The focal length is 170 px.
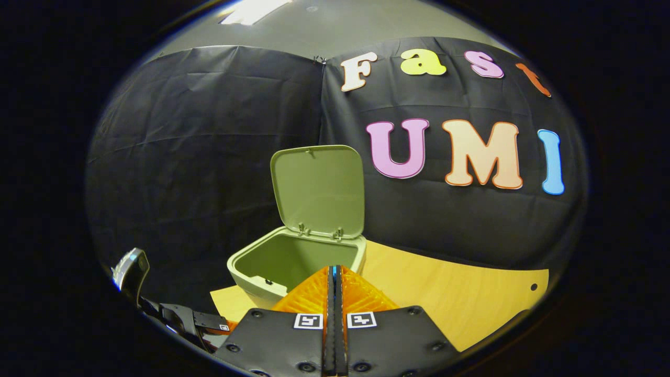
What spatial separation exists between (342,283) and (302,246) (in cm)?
28.5

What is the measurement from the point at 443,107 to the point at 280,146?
870 mm

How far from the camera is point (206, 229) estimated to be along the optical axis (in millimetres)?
745

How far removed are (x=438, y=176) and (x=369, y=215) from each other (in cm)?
40.7

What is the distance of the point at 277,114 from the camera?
85.6 centimetres

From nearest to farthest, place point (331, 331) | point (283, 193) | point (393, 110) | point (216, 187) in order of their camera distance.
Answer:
point (331, 331) < point (283, 193) < point (393, 110) < point (216, 187)

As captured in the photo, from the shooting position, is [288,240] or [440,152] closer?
[288,240]

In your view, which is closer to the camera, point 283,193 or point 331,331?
point 331,331

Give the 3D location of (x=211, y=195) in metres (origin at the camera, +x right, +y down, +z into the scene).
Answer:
(-0.631, -0.062, 0.745)

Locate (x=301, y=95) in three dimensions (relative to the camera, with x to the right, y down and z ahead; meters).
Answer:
(-0.191, -0.797, 0.870)

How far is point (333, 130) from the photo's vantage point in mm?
934

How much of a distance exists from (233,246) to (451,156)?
1.194 meters

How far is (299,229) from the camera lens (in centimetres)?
37.6

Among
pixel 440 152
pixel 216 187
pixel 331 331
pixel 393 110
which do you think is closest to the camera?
pixel 331 331

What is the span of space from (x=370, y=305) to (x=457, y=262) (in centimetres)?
73.9

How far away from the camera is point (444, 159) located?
554mm

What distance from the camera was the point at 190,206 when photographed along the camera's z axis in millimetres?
671

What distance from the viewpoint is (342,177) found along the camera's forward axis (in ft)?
0.941

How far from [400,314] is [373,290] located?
0.121ft

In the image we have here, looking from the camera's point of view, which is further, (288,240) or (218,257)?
(218,257)

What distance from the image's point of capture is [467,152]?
0.476 metres

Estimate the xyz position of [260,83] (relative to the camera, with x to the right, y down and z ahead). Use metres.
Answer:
(-0.431, -0.847, 0.727)

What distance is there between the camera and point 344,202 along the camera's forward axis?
12.06 inches
